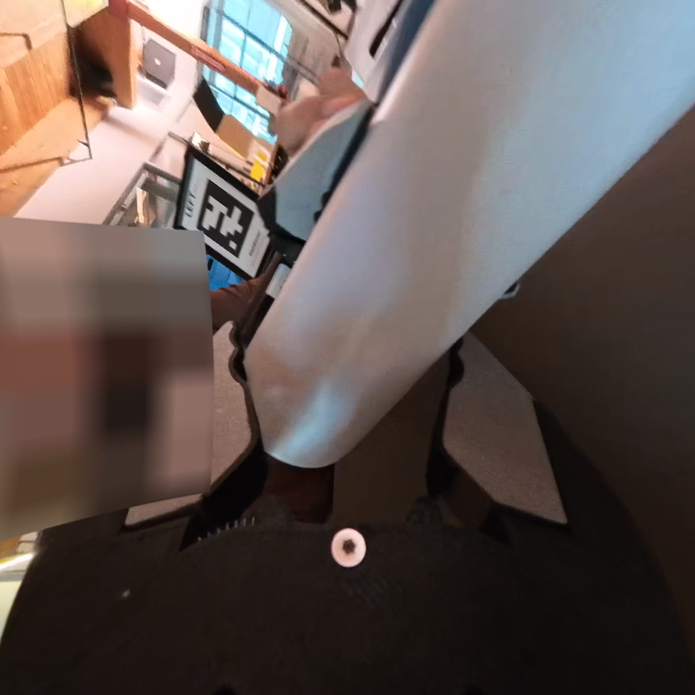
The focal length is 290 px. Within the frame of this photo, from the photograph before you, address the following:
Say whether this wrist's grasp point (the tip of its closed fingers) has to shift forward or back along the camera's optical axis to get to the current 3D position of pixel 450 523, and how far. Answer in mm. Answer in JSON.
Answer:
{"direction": "forward", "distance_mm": 20}

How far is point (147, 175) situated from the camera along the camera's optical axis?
4344 mm

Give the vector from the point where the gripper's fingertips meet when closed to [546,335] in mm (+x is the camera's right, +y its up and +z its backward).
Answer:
(108, -7, -5)

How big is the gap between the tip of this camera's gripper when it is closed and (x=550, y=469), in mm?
106

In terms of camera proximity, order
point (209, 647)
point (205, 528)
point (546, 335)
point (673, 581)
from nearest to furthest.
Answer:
point (209, 647)
point (205, 528)
point (673, 581)
point (546, 335)

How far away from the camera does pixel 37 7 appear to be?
9.205 feet

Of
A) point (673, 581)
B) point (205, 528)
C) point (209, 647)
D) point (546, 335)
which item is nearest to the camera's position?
point (209, 647)

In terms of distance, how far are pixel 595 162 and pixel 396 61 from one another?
0.224 meters

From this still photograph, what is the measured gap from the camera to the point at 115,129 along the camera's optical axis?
4236 mm

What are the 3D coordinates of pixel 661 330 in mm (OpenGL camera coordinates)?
(126, 7, -117)

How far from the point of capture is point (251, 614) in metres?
0.042

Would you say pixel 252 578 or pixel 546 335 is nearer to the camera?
pixel 252 578

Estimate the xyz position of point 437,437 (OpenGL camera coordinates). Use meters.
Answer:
(0.023, -0.023, -0.075)

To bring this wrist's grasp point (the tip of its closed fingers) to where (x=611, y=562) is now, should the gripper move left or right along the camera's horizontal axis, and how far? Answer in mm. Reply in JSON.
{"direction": "right", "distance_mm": 47}

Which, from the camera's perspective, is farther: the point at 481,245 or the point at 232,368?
the point at 232,368

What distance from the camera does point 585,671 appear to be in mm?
38

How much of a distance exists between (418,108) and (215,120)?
8.557ft

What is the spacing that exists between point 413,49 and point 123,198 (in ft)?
17.047

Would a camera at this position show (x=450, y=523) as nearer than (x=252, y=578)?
No

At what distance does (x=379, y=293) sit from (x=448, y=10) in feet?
0.202

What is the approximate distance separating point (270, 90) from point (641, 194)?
5431 millimetres

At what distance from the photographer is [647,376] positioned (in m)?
0.117

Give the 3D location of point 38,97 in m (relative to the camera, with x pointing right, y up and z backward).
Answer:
(-3.721, 3.018, -3.516)

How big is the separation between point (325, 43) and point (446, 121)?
22.534 feet

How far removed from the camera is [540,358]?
0.156 meters

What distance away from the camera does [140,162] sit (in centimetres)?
421.2

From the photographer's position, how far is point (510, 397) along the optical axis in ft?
0.287
